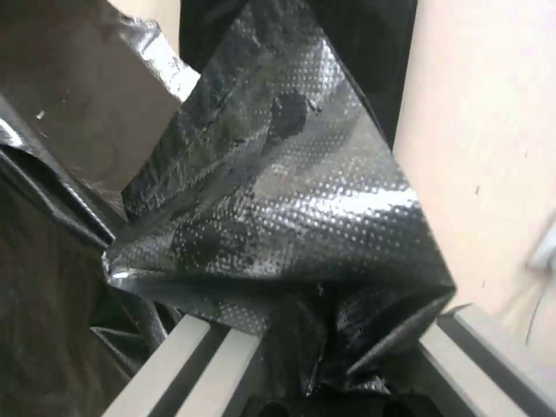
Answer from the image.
Please tell me the depth of the spot at (197,51) as seen from the camera. Measure in centimeters. Number only. 38.7
What's the depth to the spot at (183,19), in centimeters? Number only. 38.0
Report the depth value at the spot at (392,106). Measure in centimeters. Number only. 35.2
Let me check the distance from the spot at (197,51) to the spot at (392,106). Measure in centimeters. Number only. 26.6
